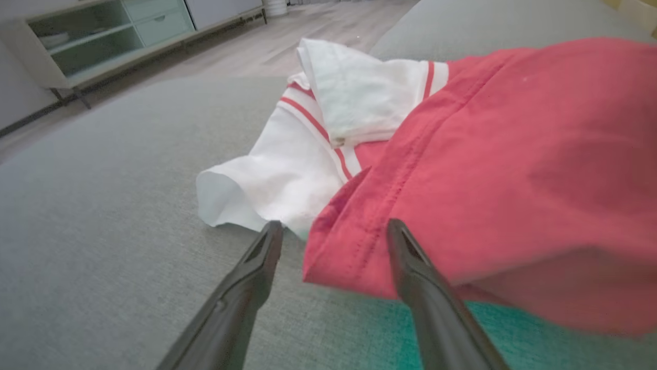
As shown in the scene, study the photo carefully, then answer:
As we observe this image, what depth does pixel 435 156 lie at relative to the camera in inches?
4.97

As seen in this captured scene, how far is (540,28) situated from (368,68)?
53.0cm

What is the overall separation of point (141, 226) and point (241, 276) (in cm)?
14.7

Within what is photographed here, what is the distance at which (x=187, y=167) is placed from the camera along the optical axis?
0.22m

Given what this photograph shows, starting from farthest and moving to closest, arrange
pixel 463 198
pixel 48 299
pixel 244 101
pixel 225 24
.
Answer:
pixel 225 24 → pixel 244 101 → pixel 48 299 → pixel 463 198

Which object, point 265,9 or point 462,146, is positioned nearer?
point 462,146

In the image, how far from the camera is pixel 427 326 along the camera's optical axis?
0.07 m

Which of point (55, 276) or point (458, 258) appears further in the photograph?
point (55, 276)

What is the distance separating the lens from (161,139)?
27.2 centimetres

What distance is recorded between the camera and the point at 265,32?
253.7 centimetres

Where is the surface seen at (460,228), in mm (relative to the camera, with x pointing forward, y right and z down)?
(98, 51, 17)

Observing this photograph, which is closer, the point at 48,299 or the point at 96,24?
the point at 48,299

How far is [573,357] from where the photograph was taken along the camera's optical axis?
0.09m

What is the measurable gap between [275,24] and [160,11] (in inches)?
46.68

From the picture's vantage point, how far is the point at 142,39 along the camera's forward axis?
177.5 centimetres

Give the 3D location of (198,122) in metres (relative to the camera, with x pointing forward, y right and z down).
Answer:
(0.291, -0.144, -0.069)

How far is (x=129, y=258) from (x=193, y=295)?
6.2 cm

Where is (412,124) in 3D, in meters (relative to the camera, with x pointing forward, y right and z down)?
(0.139, 0.044, -0.031)

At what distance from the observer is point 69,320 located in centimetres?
13.8

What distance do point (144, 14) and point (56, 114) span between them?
2.764 ft

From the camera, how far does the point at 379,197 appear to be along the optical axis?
120mm

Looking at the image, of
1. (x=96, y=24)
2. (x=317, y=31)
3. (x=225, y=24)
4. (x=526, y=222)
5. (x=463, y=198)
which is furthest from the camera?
(x=225, y=24)

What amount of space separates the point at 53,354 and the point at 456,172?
23.1 centimetres
